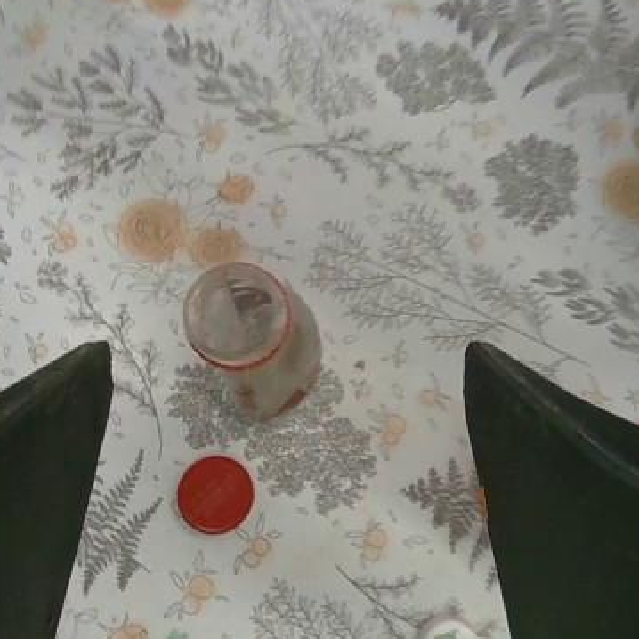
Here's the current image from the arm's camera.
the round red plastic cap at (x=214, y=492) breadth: 3.9 cm
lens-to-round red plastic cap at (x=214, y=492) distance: 36.2 cm
